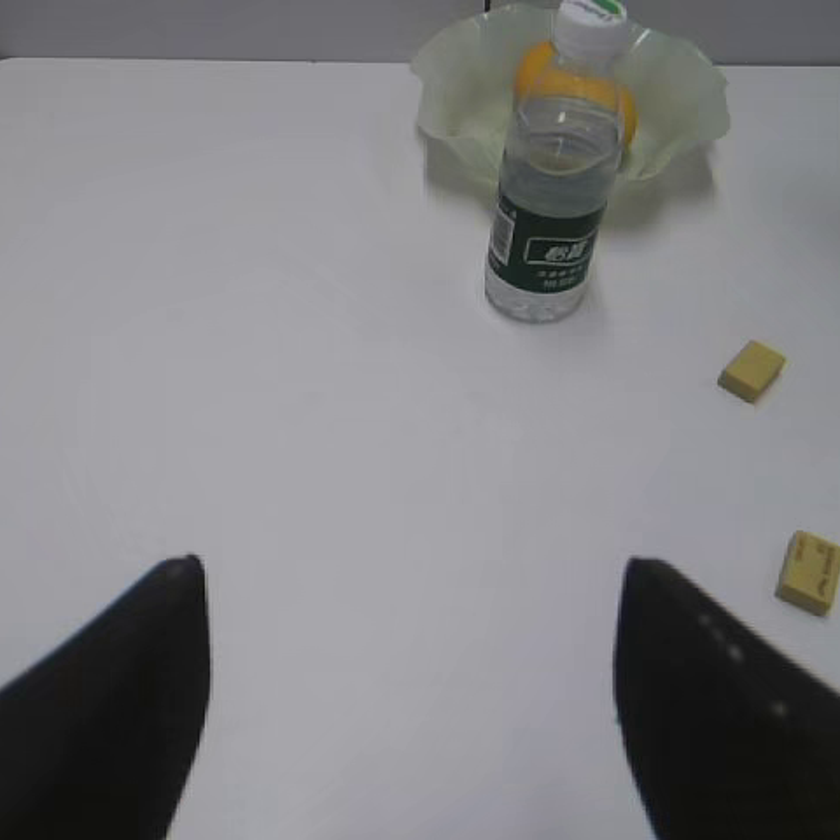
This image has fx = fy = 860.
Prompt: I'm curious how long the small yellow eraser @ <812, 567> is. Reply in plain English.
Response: The span of the small yellow eraser @ <812, 567> along its longest direction is 33 millimeters.

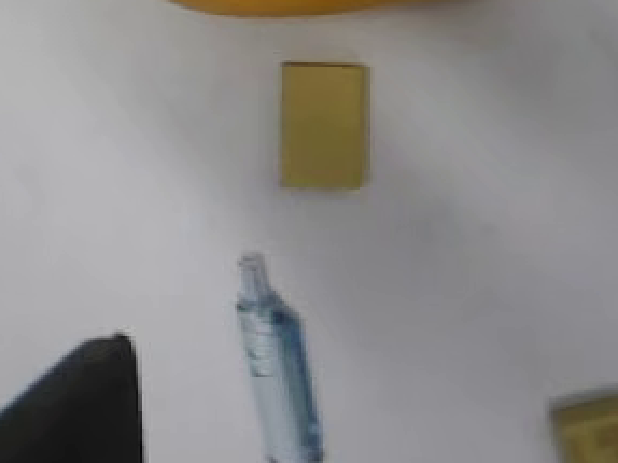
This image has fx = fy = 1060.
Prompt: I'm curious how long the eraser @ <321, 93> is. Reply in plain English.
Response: The span of the eraser @ <321, 93> along its longest direction is 32 millimeters.

